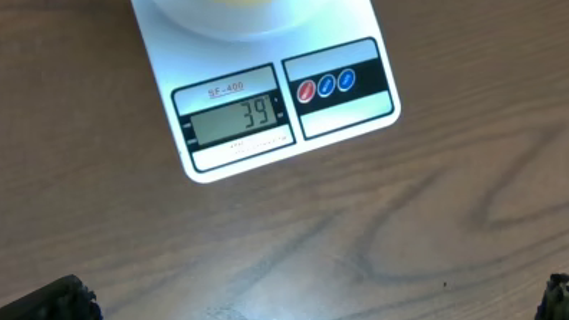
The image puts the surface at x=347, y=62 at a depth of 12 inches.
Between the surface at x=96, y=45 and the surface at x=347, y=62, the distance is 7 inches.
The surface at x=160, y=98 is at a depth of 12 inches.
